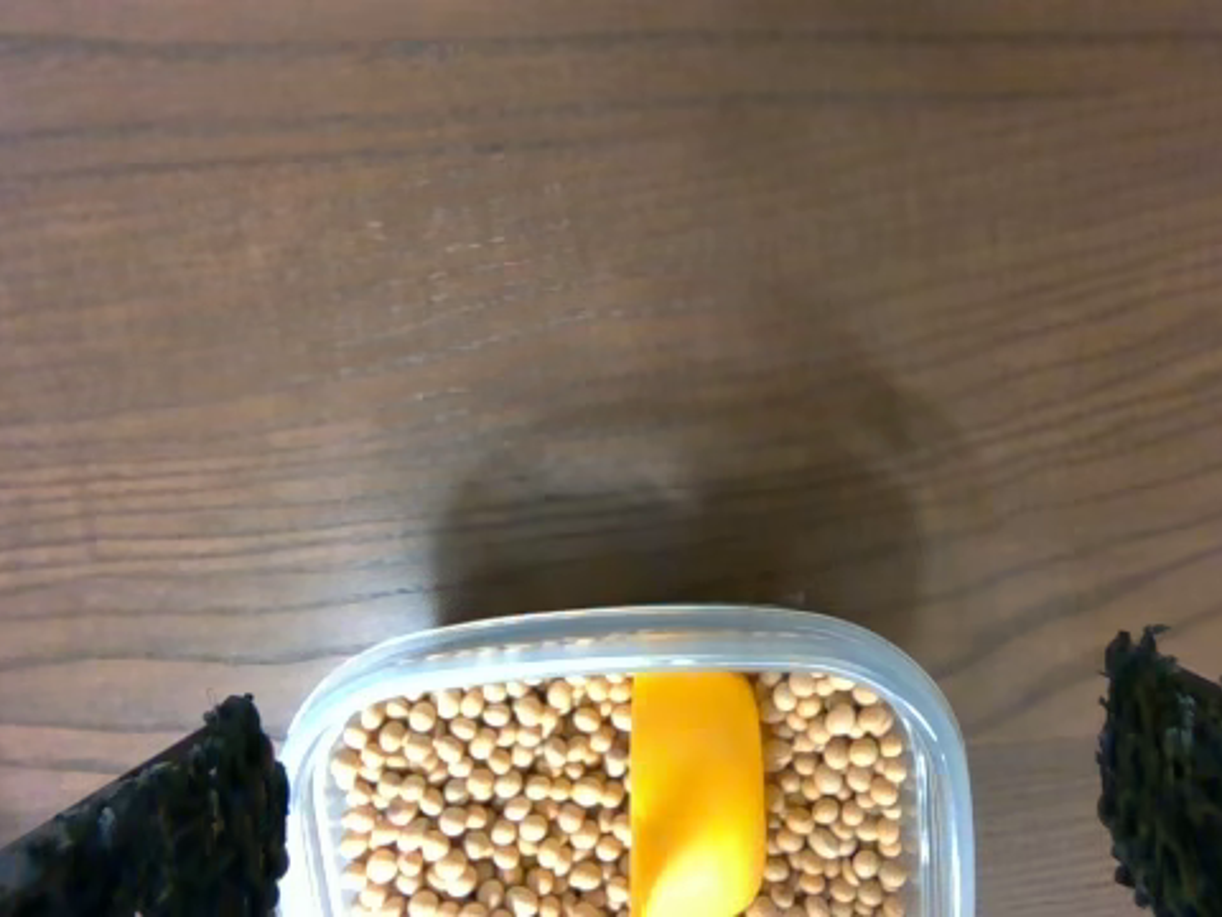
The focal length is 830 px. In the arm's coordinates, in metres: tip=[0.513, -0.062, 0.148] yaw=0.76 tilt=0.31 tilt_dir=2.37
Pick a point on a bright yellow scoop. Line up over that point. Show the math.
Bright yellow scoop: at (698, 739)
Going straight down, the gripper lands at: (667, 511)
Gap right in the picture: about 0.008 m
Gap up in the picture: about -0.041 m
Picture right, in the arm's axes = (cos(yaw), sin(yaw)) = (cos(0.76), sin(0.76)) = (0.725, 0.689)
Picture up, in the arm's axes = (-sin(yaw), cos(yaw)) = (-0.689, 0.725)
Move = gap right * picture right + gap up * picture up = 0.008 * (0.725, 0.689) + (-0.041) * (-0.689, 0.725) = (0.034, -0.024) m
New position = tip + move = (0.513, -0.062) + (0.034, -0.024) = (0.547, -0.086) m
Distance to move = sqrt(0.034^2 + (-0.024)^2) = 0.042 m
Lined up already (within 0.02 m)? 0.042 >= 0.02, so no
